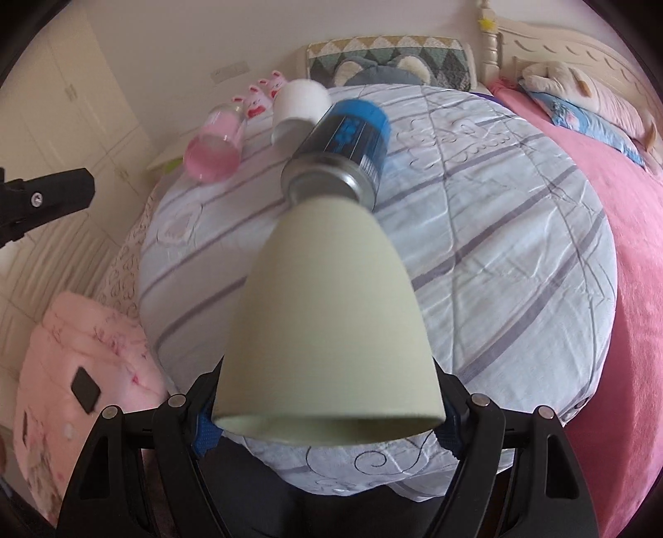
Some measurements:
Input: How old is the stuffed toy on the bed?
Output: Can't tell from a photo.
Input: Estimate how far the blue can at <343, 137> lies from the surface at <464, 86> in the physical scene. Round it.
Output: 39 inches
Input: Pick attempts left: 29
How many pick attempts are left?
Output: There are 29 pick attempts left.
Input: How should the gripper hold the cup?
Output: Gently, by both sides, without squeezing hard.
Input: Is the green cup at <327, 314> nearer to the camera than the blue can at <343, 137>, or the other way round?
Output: the green cup
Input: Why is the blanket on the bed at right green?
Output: The blanket on the bed at right is pink, not green.
